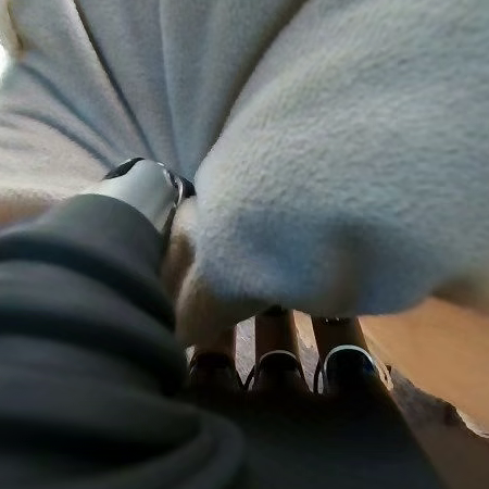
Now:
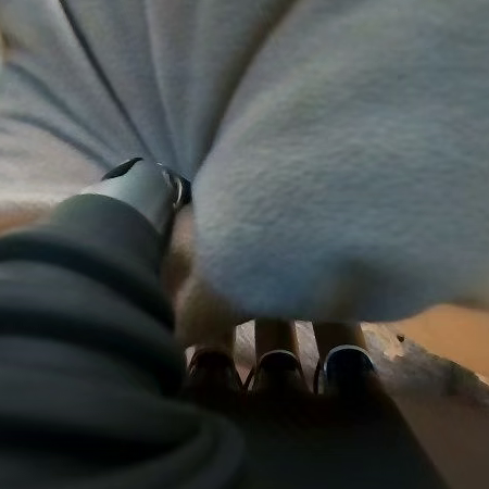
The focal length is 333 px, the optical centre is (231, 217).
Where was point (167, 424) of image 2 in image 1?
on the gripper
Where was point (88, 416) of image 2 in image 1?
on the gripper
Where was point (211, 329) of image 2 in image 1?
on the gripper
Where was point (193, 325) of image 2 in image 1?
on the gripper
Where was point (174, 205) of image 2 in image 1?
on the gripper
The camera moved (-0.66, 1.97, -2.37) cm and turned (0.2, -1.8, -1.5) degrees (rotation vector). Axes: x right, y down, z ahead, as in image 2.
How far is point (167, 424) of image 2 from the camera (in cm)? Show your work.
In image 1: it moves with the camera, so can't triangulate
Estimated depth ~ 4.9 cm
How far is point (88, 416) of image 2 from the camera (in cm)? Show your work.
In image 1: it moves with the camera, so can't triangulate
Estimated depth ~ 4.2 cm
